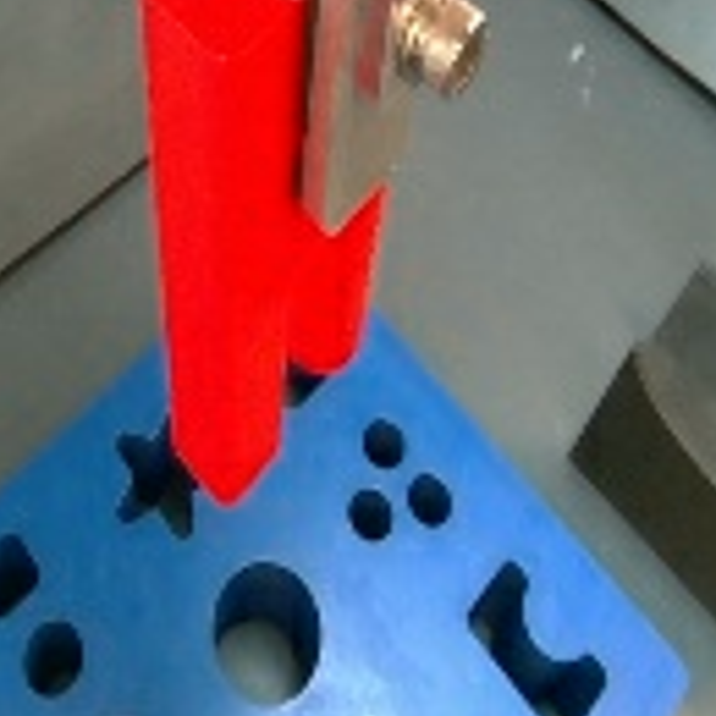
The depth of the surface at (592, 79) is 57.8 cm.
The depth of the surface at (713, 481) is 39.9 cm.
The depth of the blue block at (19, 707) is 31.2 cm.
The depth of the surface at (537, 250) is 51.1 cm.
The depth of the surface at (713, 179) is 55.8 cm.
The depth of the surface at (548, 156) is 54.4 cm.
